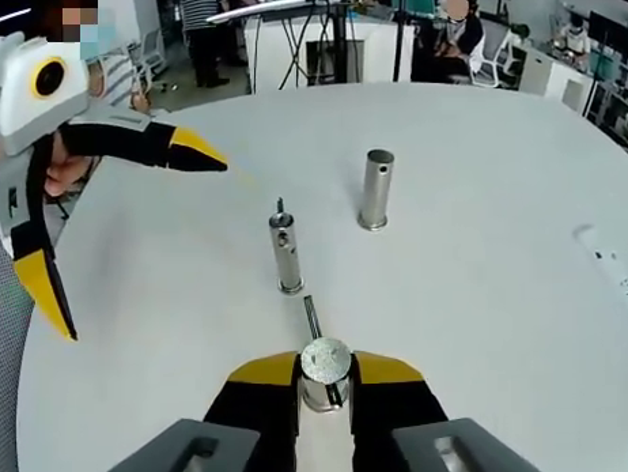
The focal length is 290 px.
The camera is separated from point (366, 131) by three hundred sixty millimetres.
The camera is separated from point (453, 287) by one hundred ninety-five millimetres.
The camera is separated from point (491, 393) by one hundred thirty-seven millimetres.
The camera is separated from point (154, 259) by two hundred twenty-two millimetres.
The camera is separated from point (181, 267) by two hundred sixteen millimetres.
